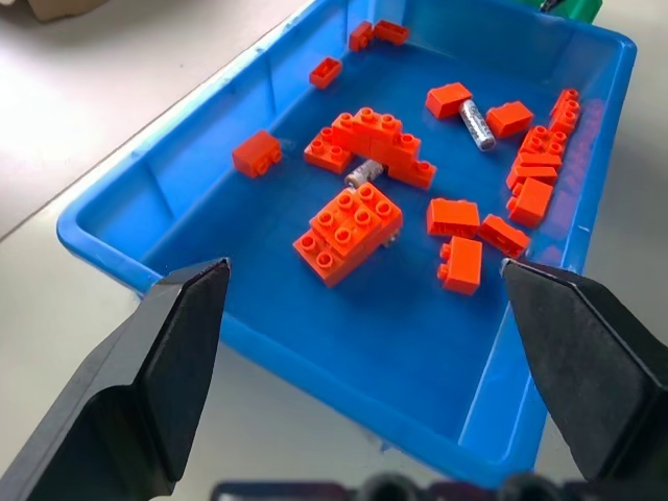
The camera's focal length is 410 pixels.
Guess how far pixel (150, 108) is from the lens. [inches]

About 11.5 inches.

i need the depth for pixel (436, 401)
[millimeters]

202 millimeters.

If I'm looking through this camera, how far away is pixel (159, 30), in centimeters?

About 35.3 centimeters.

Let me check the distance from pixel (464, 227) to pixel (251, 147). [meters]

Straight line: 0.145 meters.

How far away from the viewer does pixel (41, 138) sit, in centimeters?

I'd say 27.6 centimeters.

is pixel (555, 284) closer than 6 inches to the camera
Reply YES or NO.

YES.

